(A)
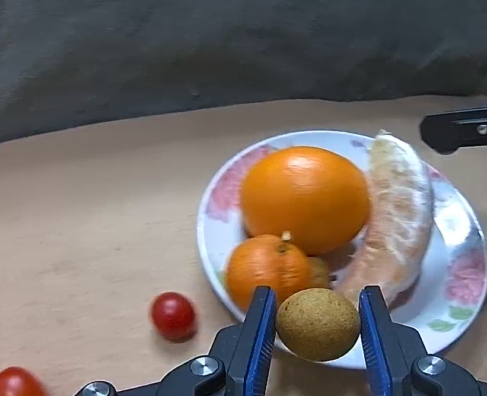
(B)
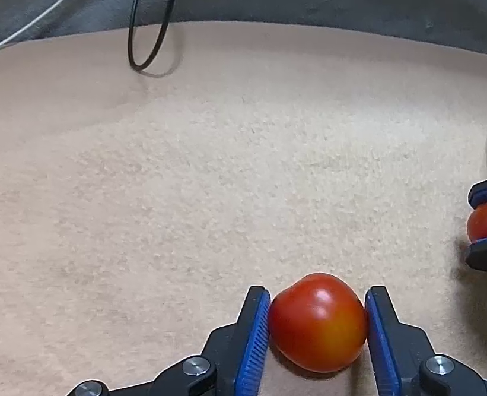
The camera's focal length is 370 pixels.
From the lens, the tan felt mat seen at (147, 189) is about 164 mm away.
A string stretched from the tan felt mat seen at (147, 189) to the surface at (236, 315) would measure 70 mm.
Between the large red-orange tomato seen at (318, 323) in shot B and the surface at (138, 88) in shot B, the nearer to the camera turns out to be the large red-orange tomato seen at (318, 323) in shot B.
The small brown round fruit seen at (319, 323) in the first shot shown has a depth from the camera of 107 mm.
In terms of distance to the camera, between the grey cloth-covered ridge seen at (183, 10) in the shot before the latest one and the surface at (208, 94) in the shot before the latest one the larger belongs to the surface at (208, 94) in the shot before the latest one.
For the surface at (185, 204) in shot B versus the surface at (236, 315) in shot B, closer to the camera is the surface at (236, 315) in shot B.
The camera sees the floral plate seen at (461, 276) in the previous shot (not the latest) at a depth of 185 mm.
